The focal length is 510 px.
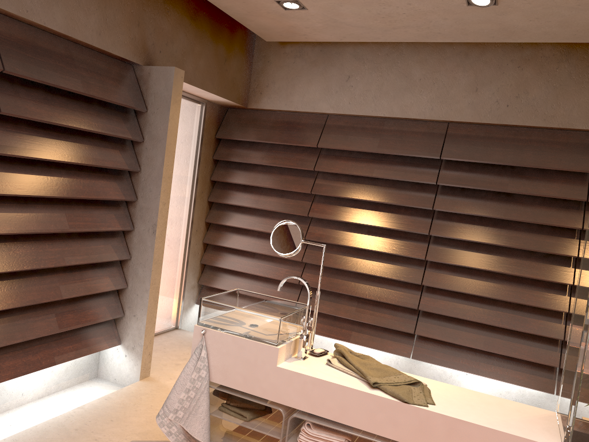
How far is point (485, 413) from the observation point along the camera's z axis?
6.29 ft

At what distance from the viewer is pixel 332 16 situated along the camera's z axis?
132 inches

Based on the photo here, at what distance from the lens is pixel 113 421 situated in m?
2.71

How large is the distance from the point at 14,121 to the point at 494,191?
3.08 metres

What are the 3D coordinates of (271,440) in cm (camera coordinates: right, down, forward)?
(-11, 101, 234)

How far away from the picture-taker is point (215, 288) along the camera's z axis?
14.9 ft

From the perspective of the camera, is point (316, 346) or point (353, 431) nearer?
point (353, 431)

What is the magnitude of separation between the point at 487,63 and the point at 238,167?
7.11 feet

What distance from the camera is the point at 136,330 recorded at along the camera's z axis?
10.8ft

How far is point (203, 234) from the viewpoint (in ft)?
15.1

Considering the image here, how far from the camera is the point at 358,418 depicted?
6.52 ft

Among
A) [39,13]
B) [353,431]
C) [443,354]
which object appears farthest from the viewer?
[443,354]

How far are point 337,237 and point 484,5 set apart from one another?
1.97 metres

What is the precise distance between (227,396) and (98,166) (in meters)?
1.50

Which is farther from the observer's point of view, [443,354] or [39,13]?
[443,354]

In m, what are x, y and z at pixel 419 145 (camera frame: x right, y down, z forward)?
(0.94, -0.57, 3.86)

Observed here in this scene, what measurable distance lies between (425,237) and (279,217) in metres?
1.23

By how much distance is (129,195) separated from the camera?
3.22m

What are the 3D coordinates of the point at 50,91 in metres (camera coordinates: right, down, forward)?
(-1.28, -0.68, 2.68)

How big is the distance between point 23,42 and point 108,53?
57 centimetres

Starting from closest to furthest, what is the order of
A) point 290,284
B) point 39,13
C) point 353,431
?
point 353,431
point 39,13
point 290,284

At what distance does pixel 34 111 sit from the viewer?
99.6 inches

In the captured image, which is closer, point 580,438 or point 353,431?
point 580,438
